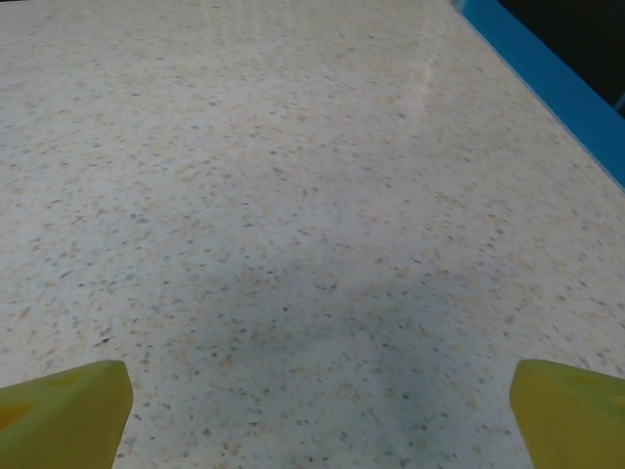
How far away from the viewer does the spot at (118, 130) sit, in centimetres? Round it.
26cm
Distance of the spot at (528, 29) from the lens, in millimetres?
371mm
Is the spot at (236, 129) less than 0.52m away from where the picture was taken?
yes
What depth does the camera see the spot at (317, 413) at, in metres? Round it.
0.16m
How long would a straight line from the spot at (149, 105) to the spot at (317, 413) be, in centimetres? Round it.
24cm
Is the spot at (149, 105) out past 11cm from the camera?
yes
